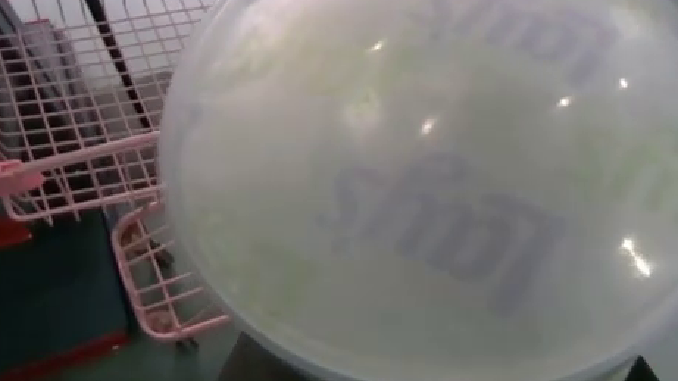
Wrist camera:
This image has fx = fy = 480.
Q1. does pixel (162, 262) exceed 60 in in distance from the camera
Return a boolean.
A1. False

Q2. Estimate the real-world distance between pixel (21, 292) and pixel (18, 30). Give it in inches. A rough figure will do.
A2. 22 in.

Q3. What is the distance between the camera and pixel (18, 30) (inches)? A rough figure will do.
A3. 25 in.

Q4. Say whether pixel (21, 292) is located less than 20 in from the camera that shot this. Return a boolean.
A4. False

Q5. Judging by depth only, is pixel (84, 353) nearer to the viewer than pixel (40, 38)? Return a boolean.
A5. False

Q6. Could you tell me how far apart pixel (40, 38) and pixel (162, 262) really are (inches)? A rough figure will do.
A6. 21 in.

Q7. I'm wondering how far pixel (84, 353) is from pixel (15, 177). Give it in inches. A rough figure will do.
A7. 27 in.

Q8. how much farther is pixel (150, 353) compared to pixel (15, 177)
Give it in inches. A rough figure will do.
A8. 24 in.

